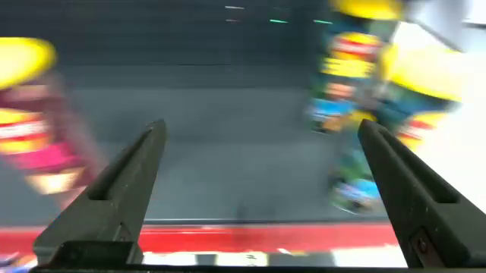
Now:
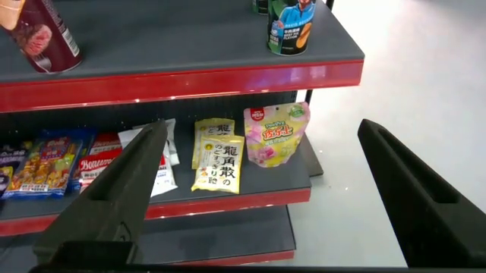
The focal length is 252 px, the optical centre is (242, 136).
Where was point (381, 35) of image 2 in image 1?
hidden
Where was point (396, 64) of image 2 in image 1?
hidden
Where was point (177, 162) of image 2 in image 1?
hidden
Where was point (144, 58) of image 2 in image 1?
[190, 204]
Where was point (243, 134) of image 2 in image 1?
hidden
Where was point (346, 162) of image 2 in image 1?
hidden
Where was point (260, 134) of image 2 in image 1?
hidden
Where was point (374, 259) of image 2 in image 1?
out of view
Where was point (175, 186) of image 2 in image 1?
out of view
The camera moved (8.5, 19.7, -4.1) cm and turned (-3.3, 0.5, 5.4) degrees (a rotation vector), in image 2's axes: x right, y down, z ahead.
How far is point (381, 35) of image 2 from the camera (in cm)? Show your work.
Match in image 1: hidden, so can't triangulate
Estimated depth ~ 227.0 cm
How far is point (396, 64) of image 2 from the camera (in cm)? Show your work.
Match in image 1: hidden, so can't triangulate
Estimated depth ~ 203.7 cm
